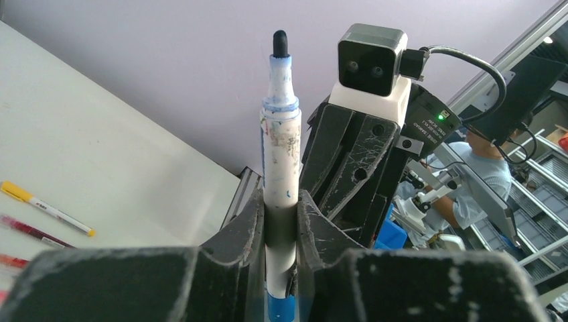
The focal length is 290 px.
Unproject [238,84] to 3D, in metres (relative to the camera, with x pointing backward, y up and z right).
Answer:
(-0.739, 0.198, -0.122)

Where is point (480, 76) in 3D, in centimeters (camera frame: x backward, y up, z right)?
(-66.8, 20.1, 45.7)

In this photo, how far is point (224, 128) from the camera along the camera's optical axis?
0.799 metres

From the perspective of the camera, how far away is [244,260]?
0.205 feet

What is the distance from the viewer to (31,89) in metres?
0.571

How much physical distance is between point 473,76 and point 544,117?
14.278 feet

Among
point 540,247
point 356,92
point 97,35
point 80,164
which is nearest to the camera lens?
point 356,92

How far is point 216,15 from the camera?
0.665 m

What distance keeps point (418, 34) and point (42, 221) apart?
0.788 meters

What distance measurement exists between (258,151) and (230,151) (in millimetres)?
82

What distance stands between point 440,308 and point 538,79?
85.5 centimetres

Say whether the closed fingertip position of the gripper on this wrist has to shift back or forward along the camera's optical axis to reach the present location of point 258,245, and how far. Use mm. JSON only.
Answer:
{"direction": "back", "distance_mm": 67}

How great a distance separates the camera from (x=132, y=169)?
1.927 ft

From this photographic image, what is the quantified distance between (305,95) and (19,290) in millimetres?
734

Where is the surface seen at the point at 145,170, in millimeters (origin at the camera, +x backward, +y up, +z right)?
(-606, -18, -297)

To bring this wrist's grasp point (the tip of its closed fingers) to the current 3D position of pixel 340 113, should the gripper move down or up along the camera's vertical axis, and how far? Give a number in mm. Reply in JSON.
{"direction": "up", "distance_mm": 52}

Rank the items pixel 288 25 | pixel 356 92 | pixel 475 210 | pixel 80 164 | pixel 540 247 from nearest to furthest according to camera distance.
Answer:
pixel 356 92 < pixel 80 164 < pixel 288 25 < pixel 475 210 < pixel 540 247

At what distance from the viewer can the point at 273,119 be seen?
9.6 centimetres

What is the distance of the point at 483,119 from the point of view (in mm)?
744

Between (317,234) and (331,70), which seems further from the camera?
(331,70)

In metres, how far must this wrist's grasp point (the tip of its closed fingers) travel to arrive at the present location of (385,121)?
0.091

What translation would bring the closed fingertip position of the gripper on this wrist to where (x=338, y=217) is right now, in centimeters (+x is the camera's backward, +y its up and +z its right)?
(-5.4, -2.1, 3.9)

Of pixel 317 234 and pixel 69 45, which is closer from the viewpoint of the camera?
pixel 317 234

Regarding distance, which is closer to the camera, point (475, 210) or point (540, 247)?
point (475, 210)

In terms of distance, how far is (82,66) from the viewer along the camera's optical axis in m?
0.745

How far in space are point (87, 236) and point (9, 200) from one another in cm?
11.2

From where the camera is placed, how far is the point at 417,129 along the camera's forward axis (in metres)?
0.251
